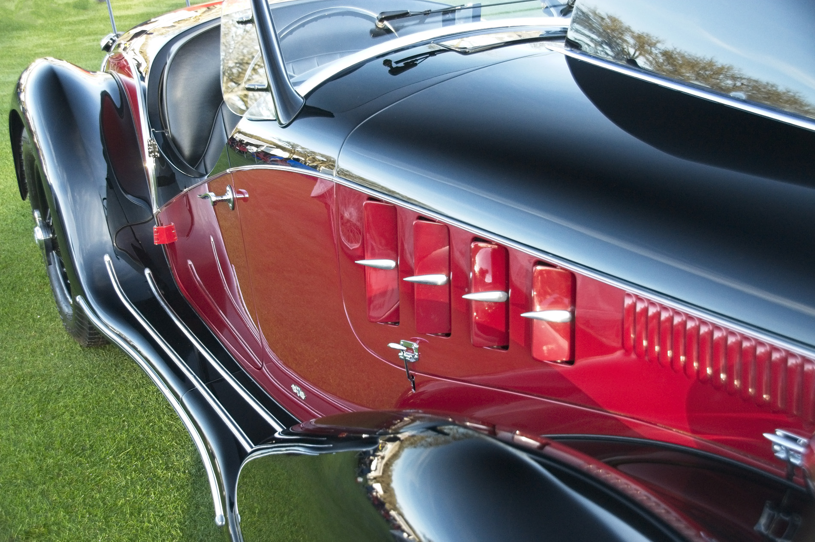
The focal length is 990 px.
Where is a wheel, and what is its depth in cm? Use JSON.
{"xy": [54, 250], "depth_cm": 301.8}
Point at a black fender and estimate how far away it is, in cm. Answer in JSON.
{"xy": [77, 166], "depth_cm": 261.5}
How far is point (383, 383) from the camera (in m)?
1.918
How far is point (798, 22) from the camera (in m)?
1.499
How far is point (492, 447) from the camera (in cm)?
147.1
